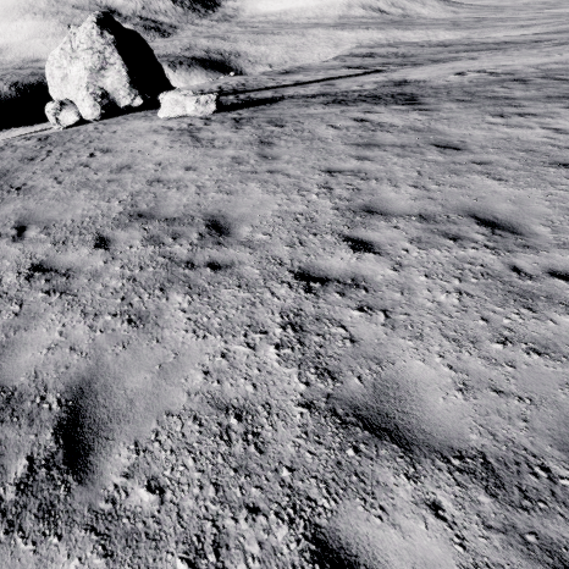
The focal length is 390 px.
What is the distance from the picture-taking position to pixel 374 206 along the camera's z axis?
664cm

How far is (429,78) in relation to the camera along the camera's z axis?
19.2 m

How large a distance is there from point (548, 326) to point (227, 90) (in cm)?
3948

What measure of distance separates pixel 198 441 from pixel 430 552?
5.68ft

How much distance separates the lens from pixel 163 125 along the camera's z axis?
16.5 meters

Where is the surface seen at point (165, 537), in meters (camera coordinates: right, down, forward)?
(-0.79, 1.67, 2.48)

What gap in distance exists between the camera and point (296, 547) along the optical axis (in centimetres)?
243

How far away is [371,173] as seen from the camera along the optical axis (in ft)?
26.3

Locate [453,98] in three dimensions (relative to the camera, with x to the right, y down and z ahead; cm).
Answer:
(560, -625, 1392)

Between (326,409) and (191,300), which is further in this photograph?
(191,300)

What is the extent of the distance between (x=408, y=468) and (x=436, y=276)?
260cm

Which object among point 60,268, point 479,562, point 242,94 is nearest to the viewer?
point 479,562

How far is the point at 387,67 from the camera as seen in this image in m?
47.4

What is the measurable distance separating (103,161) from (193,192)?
5.20 m

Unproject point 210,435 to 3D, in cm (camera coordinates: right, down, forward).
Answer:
(-61, 123, 312)

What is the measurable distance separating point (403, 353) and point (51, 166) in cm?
1217

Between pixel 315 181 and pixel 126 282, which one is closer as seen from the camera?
pixel 126 282

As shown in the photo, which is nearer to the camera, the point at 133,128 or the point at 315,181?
the point at 315,181

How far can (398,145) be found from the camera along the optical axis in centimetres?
961

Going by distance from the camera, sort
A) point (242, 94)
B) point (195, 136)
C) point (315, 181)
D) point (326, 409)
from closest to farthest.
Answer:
1. point (326, 409)
2. point (315, 181)
3. point (195, 136)
4. point (242, 94)

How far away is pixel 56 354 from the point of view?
13.1ft

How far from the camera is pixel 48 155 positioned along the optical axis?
13.1 m

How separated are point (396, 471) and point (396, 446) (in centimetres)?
21
